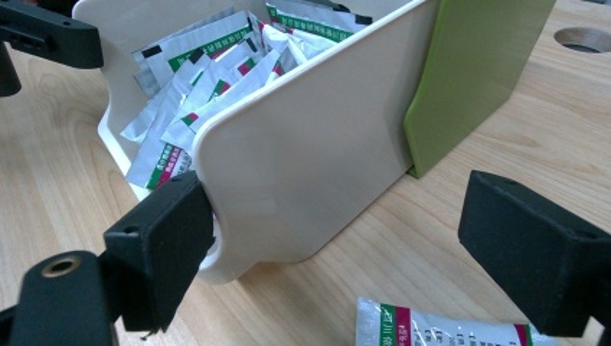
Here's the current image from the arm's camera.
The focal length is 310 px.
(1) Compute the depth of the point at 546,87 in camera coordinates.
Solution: about 250 mm
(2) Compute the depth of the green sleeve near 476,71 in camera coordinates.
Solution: about 165 mm
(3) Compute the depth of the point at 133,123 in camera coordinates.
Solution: about 174 mm
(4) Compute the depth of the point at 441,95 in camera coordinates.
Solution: about 151 mm
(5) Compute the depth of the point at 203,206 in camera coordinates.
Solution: about 83 mm
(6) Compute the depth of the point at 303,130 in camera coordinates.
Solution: about 93 mm
